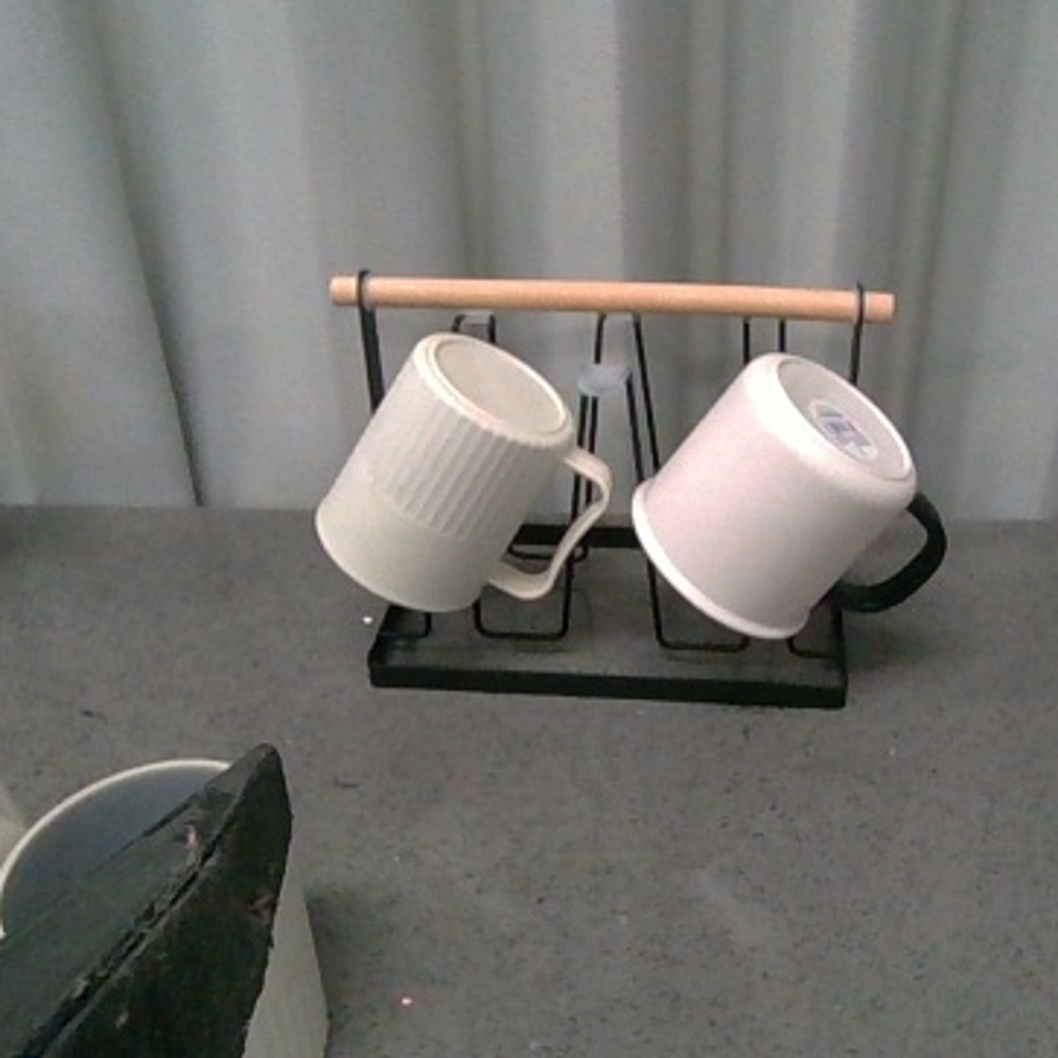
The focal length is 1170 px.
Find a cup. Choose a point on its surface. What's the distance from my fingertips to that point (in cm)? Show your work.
Where the fingertips would meet: pixel (739, 776), depth: about 10.0 cm
Cup: pixel (467, 435), depth: about 46.0 cm
Ahead = object depth - fingertip depth = 46.0 - 10.0 = 36.0 cm
Right of the fingertips: about -7.9 cm
Down from the fingertips: about -5.4 cm
Distance = sqrt(ahead^2 + right^2 + down^2) = sqrt(36.0^2 + (-7.9)^2 + (-5.4)^2) = 37.3 cm
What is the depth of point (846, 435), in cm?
46.4
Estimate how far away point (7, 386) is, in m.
0.65
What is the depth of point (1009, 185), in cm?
61.6
